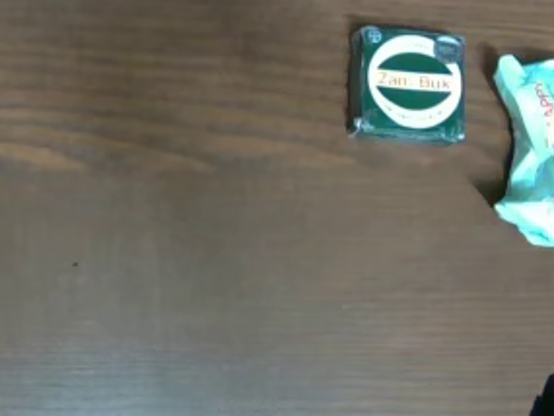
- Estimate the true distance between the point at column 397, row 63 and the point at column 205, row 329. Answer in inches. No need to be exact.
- 7 in
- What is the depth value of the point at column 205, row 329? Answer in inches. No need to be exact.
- 14 in
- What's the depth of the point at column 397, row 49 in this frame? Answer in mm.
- 370 mm
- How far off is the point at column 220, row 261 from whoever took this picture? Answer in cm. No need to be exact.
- 36 cm
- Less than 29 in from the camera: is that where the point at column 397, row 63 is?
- yes
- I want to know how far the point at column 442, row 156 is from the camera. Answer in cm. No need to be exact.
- 40 cm
